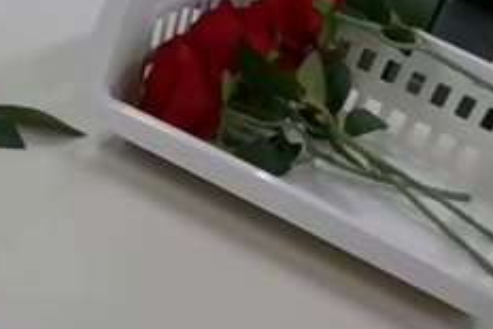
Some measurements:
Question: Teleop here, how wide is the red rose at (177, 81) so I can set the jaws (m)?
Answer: 0.059 m

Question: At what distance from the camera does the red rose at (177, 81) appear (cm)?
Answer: 60.4 cm

